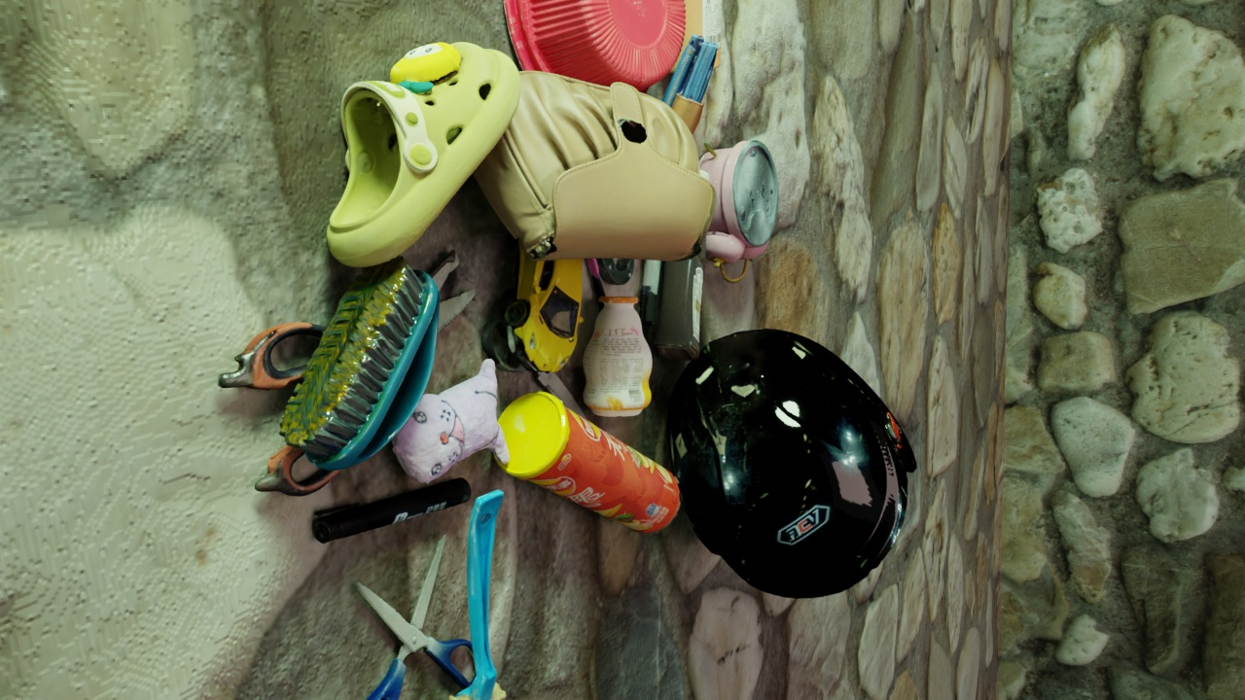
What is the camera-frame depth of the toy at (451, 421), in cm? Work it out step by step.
Edge pixels: (392, 440), (497, 413)
True size across the line of sight ≈ 8.0 cm
Size in the image = √((497 - 392)² + (440 - 413)²) = 108 px
Focal length ≈ 890 px
Distance from the camera = focal length × true size / size in the image = 890 × 8.0 / 108 = 65.9 cm
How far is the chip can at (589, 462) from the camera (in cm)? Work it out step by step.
Edge pixels: (500, 414), (669, 524)
True size across the line of sight ≈ 17.9 cm
Size in the image = √((669 - 500)² + (524 - 414)²) = 202 px
Distance from the camera = focal length × true size / size in the image = 890 × 17.9 / 202 = 78.9 cm
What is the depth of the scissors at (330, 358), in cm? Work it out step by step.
Edge pixels: (224, 388), (454, 252)
True size across the line of sight ≈ 18.0 cm
Size in the image = √((454 - 224)² + (388 - 252)²) = 267 px
Distance from the camera = focal length × true size / size in the image = 890 × 18.0 / 267 = 60.0 cm
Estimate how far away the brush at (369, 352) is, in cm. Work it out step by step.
Edge pixels: (421, 270), (318, 467)
True size across the line of sight ≈ 14.1 cm
Size in the image = √((421 - 318)² + (467 - 270)²) = 222 px
Distance from the camera = focal length × true size / size in the image = 890 × 14.1 / 222 = 56.5 cm
